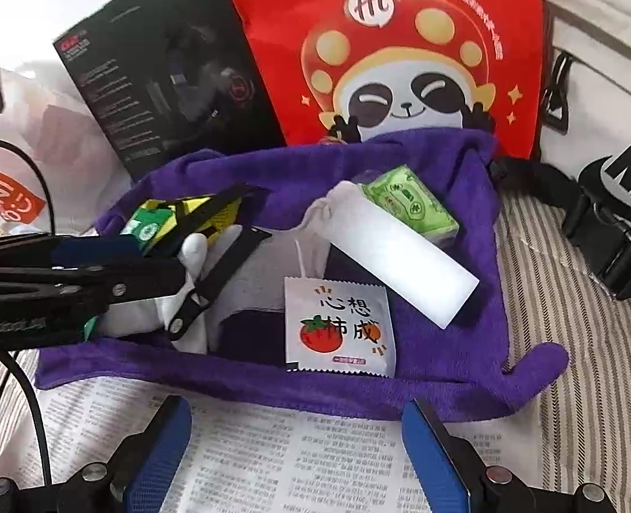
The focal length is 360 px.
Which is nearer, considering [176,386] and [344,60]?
[176,386]

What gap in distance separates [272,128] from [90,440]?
308 millimetres

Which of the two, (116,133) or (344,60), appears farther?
(116,133)

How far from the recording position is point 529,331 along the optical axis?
18.8 cm

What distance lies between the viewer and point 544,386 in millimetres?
138

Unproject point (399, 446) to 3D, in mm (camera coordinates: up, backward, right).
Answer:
(-96, -161, 45)

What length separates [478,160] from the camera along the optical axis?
24.8 cm

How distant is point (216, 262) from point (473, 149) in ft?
0.711

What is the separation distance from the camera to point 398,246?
175 mm

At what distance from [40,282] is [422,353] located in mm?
196

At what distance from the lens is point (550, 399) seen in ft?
0.512

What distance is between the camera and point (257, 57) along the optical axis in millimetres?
264

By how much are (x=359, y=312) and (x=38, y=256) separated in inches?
7.53

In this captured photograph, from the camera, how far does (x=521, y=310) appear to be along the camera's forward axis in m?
0.199

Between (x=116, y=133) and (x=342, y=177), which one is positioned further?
(x=116, y=133)

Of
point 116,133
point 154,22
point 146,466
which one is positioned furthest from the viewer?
point 116,133

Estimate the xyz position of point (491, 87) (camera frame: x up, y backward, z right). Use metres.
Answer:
(0.135, -0.229, 0.136)

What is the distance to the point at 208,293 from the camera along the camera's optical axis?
222mm

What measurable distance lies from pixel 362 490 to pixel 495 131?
0.909 feet

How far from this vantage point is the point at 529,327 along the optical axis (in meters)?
0.189

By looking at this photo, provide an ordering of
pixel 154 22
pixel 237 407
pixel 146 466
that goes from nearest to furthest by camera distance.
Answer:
1. pixel 146 466
2. pixel 237 407
3. pixel 154 22

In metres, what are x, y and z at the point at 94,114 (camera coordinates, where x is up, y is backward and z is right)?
(0.172, -0.323, -0.243)

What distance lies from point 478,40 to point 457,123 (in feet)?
0.246
